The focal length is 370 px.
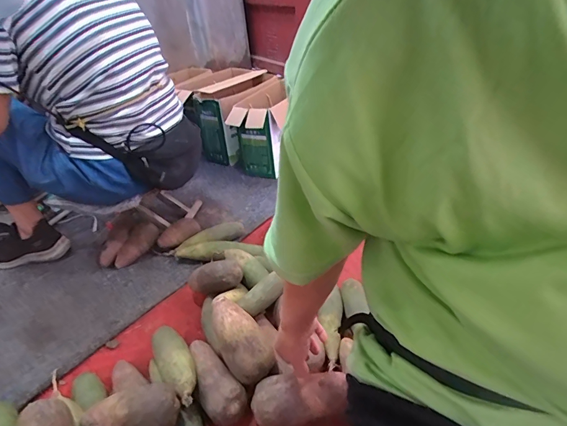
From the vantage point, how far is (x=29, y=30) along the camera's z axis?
2.362 ft

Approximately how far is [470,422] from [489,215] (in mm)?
163

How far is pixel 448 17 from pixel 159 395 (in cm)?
59.5

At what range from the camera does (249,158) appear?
1.378m

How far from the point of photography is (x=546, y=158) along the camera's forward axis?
0.496 ft

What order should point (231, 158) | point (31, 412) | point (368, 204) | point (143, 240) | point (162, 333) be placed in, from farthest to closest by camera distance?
point (231, 158), point (143, 240), point (162, 333), point (31, 412), point (368, 204)

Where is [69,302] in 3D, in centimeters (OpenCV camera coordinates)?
(-52.4, 21.7, 90.9)

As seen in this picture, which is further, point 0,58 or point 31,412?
point 0,58

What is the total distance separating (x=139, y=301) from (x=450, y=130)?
2.866 ft

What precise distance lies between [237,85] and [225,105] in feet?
0.703

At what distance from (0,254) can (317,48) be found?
123.7 centimetres

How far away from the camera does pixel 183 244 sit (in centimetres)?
102.4

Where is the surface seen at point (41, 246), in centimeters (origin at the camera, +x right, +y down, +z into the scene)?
(-69.2, 9.7, 106.3)

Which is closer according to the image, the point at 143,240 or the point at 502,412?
the point at 502,412

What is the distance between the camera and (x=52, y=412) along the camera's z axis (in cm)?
49.3

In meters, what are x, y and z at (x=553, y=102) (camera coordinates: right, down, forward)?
(0.104, -0.043, 0.144)

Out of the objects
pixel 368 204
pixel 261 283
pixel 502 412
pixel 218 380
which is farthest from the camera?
pixel 261 283

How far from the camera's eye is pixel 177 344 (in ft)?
2.177

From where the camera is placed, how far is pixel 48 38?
73.1 cm

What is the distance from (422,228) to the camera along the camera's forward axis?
0.669ft

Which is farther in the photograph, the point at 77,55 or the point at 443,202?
the point at 77,55

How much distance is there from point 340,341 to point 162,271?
0.521 meters

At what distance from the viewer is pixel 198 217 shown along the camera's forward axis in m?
1.195
